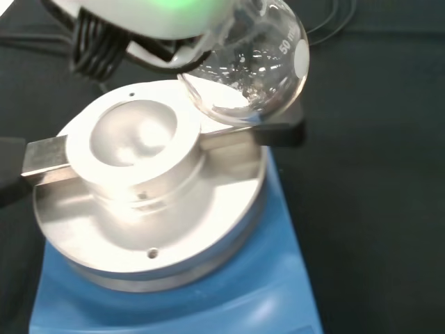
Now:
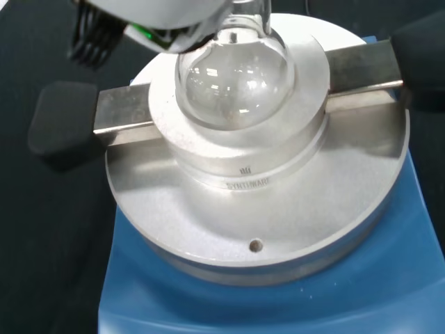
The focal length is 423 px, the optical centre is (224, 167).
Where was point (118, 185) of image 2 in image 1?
[44, 217]
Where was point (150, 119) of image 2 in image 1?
[67, 161]
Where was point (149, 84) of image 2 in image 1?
[66, 135]
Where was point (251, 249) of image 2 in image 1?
[149, 257]
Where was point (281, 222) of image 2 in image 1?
[173, 233]
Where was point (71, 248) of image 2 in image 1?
[8, 286]
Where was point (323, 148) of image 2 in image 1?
[205, 177]
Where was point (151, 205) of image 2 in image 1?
[70, 231]
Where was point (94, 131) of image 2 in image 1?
[22, 174]
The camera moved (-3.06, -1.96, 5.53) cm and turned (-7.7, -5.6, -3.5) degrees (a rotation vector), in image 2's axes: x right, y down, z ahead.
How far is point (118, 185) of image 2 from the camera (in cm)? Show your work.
Match in image 1: (44, 217)
Lens distortion: small
With the camera's turn undone = (44, 217) rotated by (7.7, 5.6, 3.5) degrees = (91, 150)
Disparity in y = 150 - 185 = -35 px
Pixels from centre = 150 - 167 = -17 px
Depth = (focal length · move down - pixels from centre · move ahead) / disparity = (423 · (-1.96) - (-17) · 5.53) / (-35) = (-829.08 - (-94.01)) / (-35) = -735.07 / (-35) = 21.0 cm
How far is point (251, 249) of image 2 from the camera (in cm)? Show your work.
Match in image 1: (149, 257)
Lens distortion: small
With the camera's turn undone = (149, 257) rotated by (7.7, 5.6, 3.5) degrees = (189, 195)
Disparity in x = 189 - 251 = -62 px
Pixels from centre = 189 - 224 = -35 px
Depth = (focal length · move right - pixels from centre · move ahead) / disparity = (423 · (-3.06) - (-35) · 5.53) / (-62) = (-1294.38 - (-193.55)) / (-62) = -1100.83 / (-62) = 17.8 cm
